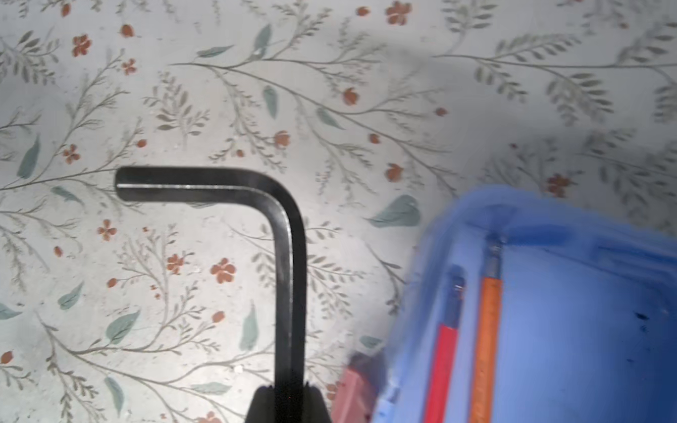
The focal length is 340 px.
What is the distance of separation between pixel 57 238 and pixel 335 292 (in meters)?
0.209

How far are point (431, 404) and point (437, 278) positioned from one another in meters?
0.099

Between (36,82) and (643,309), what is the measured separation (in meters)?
0.433

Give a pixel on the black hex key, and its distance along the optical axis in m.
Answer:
(290,284), 0.081 m

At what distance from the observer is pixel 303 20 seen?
0.773 ft

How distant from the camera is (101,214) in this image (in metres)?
0.227

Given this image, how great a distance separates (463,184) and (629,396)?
0.142 meters

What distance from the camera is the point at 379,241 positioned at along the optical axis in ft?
0.741

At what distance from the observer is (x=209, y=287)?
0.224 meters

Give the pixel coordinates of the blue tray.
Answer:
[477,200]

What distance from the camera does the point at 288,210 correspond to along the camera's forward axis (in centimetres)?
7.9

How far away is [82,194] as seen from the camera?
0.228 metres

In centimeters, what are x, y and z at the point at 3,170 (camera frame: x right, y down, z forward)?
(-26.1, -3.0, 23.0)

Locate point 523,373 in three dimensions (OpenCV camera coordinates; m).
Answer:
(0.107, 0.090, 0.218)

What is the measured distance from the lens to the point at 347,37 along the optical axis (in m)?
0.235

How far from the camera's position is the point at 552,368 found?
0.717 ft
